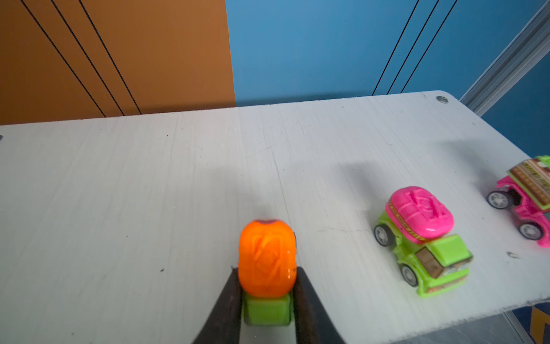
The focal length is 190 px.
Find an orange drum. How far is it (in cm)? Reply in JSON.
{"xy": [268, 239], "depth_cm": 7.7}
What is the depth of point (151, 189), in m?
0.148
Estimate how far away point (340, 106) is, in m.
0.217
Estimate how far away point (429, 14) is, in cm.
34.1
